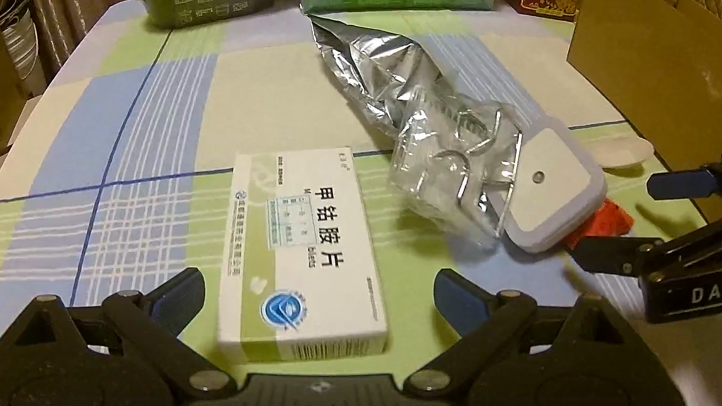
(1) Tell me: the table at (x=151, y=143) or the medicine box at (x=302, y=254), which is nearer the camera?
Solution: medicine box
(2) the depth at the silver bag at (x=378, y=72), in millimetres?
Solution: 257
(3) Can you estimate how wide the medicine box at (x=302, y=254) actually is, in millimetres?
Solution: 68
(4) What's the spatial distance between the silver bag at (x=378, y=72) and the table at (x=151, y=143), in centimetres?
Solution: 17.4
